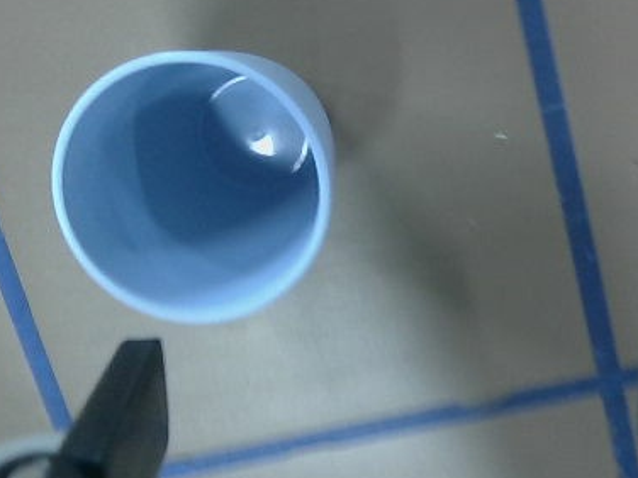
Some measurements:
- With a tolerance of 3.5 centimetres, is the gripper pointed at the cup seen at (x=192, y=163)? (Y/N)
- N
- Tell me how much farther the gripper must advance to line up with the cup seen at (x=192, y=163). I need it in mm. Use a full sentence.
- In the gripper's forward direction, the gap from the tips to the cup seen at (x=192, y=163) measures 158 millimetres.
